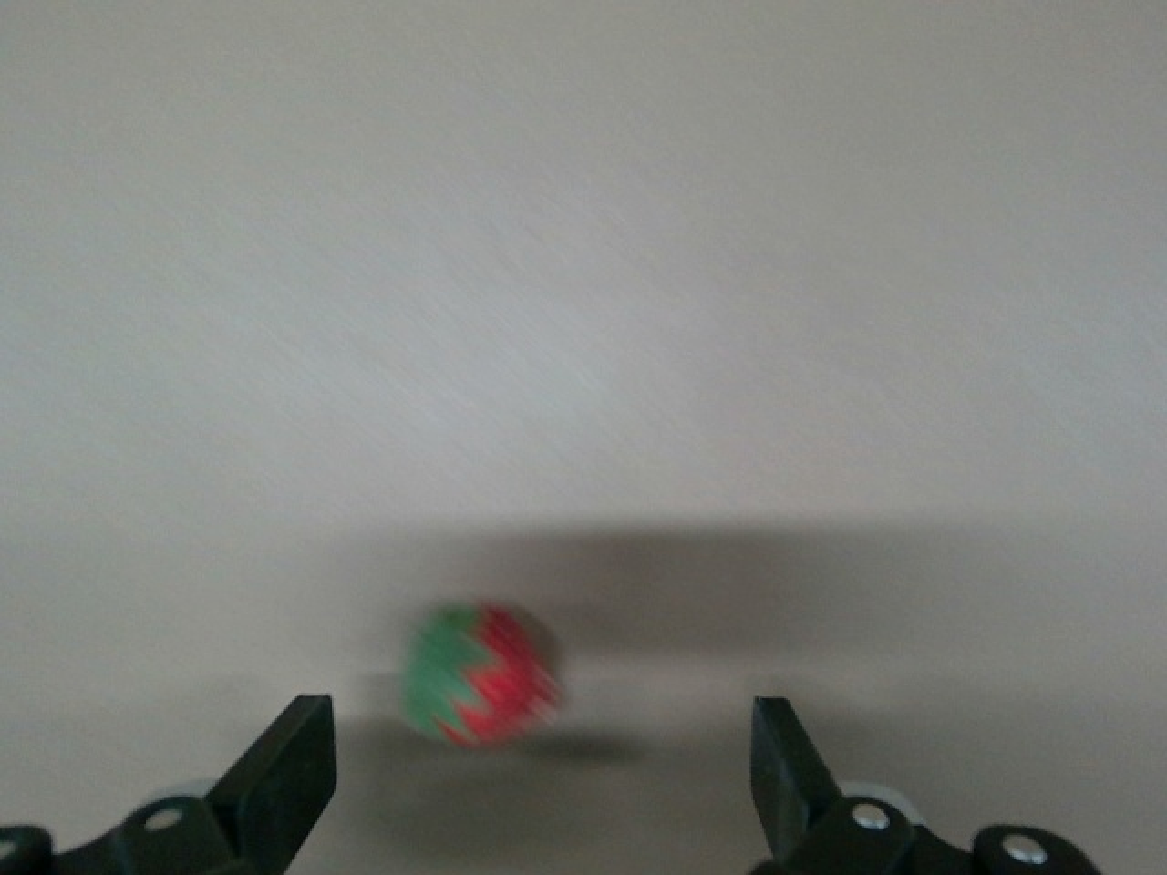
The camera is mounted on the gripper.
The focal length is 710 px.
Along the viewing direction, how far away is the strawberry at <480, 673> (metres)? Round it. 0.16 m
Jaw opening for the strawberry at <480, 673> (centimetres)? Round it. 4 cm
